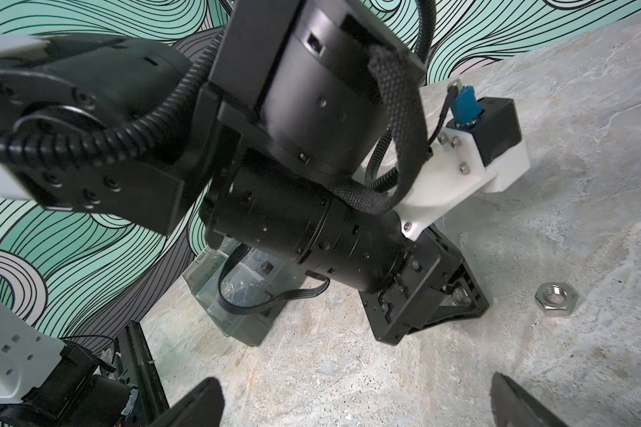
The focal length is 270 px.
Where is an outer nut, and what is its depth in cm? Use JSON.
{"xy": [556, 295], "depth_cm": 20.1}
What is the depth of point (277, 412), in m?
0.27
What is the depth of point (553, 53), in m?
0.41
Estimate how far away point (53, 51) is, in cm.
9.7
